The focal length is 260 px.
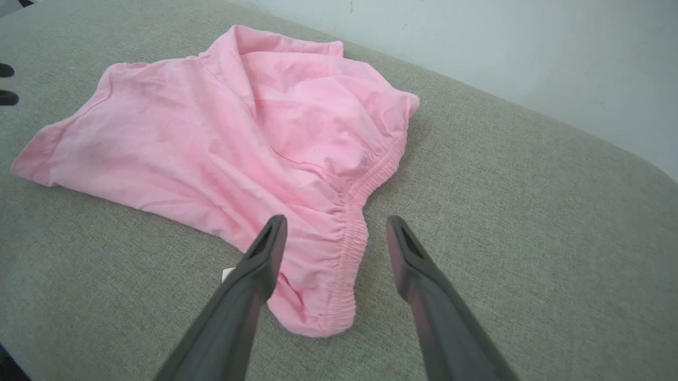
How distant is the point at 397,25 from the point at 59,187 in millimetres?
500

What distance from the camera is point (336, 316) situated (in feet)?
0.544

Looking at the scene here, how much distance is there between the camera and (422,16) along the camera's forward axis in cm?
41.3

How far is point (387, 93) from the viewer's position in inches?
9.41

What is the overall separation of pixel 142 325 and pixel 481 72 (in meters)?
0.547

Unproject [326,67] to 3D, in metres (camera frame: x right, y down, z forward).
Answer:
(-0.012, -0.133, 0.284)

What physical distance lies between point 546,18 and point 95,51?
0.582 meters

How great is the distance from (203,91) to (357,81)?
147mm

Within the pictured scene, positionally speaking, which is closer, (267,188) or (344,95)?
(267,188)

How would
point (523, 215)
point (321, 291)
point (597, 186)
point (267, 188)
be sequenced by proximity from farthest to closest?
point (597, 186) → point (523, 215) → point (267, 188) → point (321, 291)

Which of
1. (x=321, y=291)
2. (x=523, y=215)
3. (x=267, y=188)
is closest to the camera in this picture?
(x=321, y=291)

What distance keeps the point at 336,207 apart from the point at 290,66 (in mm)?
184

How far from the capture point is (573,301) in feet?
0.638

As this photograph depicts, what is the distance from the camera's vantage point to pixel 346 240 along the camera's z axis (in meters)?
0.177

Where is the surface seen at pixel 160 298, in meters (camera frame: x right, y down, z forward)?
(-0.127, 0.078, 0.184)

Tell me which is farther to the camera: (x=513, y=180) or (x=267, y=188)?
(x=513, y=180)

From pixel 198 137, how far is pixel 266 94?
82 millimetres

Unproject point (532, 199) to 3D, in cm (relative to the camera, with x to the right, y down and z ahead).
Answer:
(18.4, 1.0, 24.1)

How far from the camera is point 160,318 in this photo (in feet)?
0.589

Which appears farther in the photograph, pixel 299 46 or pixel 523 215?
pixel 299 46

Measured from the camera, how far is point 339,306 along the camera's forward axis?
0.167 meters

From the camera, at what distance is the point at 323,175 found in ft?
0.656

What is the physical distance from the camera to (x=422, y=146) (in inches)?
10.41
